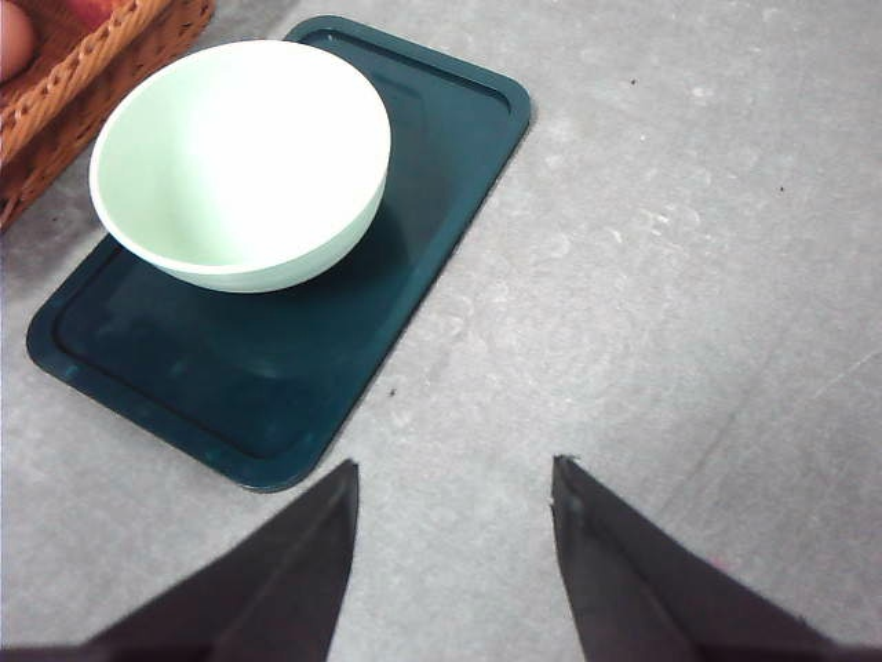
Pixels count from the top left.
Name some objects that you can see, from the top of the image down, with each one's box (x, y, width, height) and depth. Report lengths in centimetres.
1. brown wicker basket: [0, 0, 215, 229], 29.8 cm
2. dark green tray: [28, 17, 503, 474], 29.5 cm
3. light green bowl: [90, 41, 300, 251], 33.3 cm

